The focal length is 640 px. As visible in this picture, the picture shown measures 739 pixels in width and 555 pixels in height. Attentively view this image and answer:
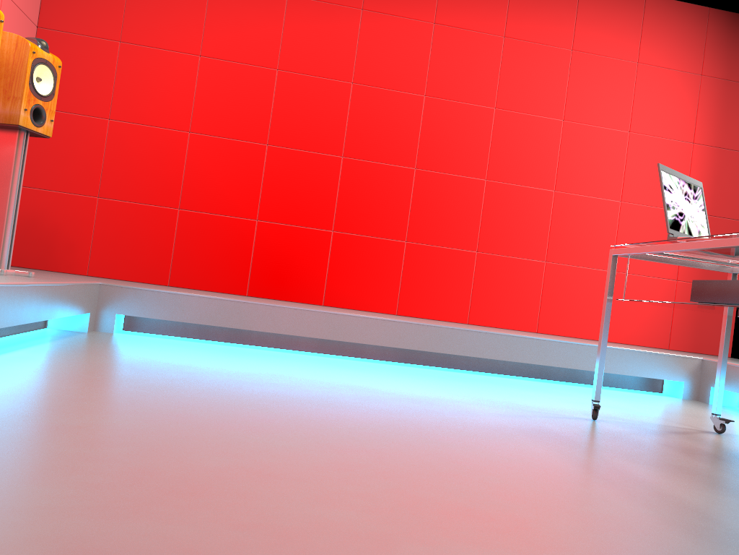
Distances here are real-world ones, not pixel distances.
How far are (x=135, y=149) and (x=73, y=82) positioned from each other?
0.55 m

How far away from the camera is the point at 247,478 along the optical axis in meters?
1.22

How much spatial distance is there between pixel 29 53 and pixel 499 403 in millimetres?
2474

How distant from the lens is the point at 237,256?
4.16 m

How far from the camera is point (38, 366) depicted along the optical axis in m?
2.10

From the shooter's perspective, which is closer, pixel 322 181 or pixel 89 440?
pixel 89 440

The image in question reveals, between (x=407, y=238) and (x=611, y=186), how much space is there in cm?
152

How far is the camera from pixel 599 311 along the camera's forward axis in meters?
4.52

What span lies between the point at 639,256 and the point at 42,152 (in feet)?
11.5

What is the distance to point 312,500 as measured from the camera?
1.14m

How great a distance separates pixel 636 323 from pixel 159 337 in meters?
3.24

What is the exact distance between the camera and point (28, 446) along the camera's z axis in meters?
1.24

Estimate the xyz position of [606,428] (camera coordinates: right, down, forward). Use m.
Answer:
(0.87, 0.55, 2.34)

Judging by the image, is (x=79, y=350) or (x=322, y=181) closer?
(x=79, y=350)

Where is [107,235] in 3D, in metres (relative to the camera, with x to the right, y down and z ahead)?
(-1.66, -0.26, 4.05)

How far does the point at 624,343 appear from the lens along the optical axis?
4540mm

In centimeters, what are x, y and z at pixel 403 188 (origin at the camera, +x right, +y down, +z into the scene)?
(23, -60, 432)

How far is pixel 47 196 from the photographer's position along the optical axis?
4003 mm

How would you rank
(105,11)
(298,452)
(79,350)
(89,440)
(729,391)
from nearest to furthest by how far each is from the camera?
(89,440) → (298,452) → (79,350) → (729,391) → (105,11)

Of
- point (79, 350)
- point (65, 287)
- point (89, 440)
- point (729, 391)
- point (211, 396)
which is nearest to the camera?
point (89, 440)

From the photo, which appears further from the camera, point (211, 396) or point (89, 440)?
point (211, 396)

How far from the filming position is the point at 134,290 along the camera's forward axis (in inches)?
130

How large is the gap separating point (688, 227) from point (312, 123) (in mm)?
2577
